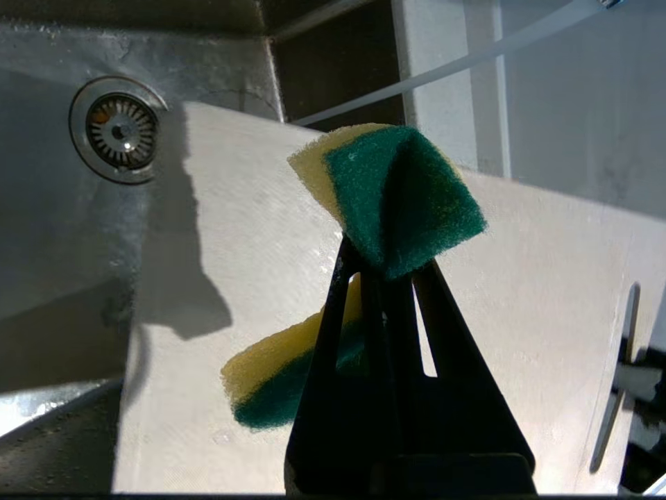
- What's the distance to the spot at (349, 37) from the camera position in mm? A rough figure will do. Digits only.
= 566
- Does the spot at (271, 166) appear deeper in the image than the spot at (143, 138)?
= no
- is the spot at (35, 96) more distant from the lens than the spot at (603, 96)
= no
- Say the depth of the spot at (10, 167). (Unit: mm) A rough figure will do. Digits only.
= 434
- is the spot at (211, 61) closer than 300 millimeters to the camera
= no
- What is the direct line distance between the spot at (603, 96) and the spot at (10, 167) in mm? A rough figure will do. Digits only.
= 671
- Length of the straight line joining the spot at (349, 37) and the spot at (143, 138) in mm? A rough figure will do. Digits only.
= 276
